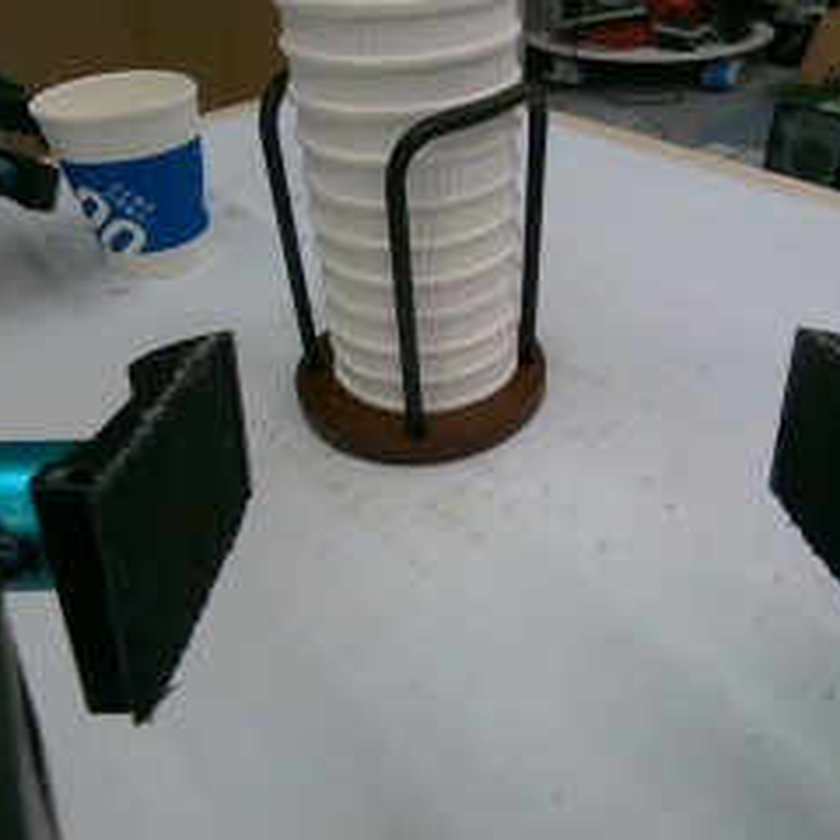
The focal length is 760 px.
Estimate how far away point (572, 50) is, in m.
2.748
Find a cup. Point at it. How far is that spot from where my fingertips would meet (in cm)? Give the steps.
Where the fingertips would meet: at (511, 463), depth ≈ 11.2 cm
Cup: at (120, 117), depth ≈ 36.1 cm
Ahead = object depth − fingertip depth = 36.1 − 11.2 = 24.9 cm
Right of the fingertips ≈ -16.6 cm
Down from the fingertips ≈ -15.0 cm
Straight-line distance = √(ahead² + right² + down²) = √(24.9² + (-16.6)² + (-15.0)²) = 33.5 cm
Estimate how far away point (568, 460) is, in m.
0.293
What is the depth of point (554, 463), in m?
0.291
